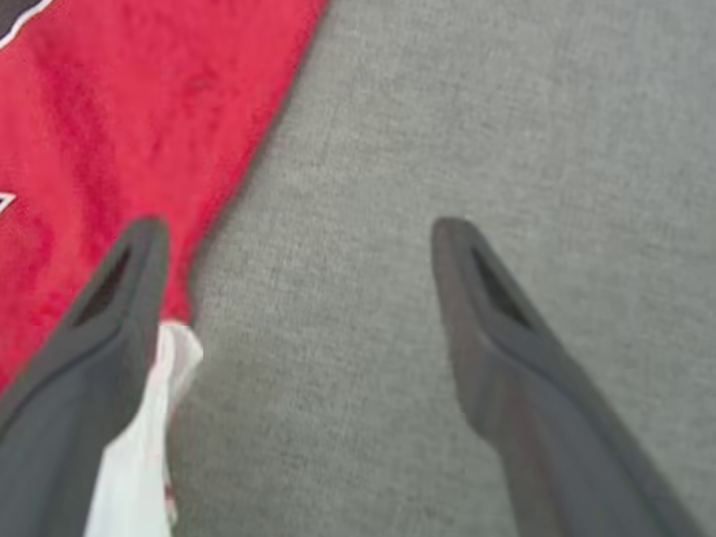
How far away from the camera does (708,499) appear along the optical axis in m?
0.200

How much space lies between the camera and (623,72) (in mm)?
223

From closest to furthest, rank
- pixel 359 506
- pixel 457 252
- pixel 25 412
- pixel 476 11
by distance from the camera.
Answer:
pixel 25 412 < pixel 457 252 < pixel 359 506 < pixel 476 11

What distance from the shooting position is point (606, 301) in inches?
8.19

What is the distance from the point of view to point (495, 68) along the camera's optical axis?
0.221m

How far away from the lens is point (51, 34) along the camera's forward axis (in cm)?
21.4

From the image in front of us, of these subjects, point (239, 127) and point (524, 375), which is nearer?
point (524, 375)

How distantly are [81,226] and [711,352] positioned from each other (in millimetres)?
193

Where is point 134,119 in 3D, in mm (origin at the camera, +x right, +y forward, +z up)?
(-73, 209, 49)

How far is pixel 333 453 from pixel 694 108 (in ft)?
0.521

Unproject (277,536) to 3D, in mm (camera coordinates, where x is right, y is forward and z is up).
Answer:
(-23, 194, -75)

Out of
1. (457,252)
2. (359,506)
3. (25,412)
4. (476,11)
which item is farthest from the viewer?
(476,11)

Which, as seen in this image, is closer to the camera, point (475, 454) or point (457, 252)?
point (457, 252)

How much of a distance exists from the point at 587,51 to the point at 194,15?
0.439ft

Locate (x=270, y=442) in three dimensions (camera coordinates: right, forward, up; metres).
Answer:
(-0.026, 0.197, -0.050)

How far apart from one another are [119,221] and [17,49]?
0.076 meters

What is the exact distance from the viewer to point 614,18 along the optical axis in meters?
0.228

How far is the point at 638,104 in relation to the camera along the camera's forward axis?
0.221 meters

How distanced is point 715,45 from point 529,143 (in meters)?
0.075

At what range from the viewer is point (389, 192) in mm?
210

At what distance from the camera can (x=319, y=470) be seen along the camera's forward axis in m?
0.196

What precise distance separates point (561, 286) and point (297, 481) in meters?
0.097

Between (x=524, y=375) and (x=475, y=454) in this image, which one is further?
(x=475, y=454)
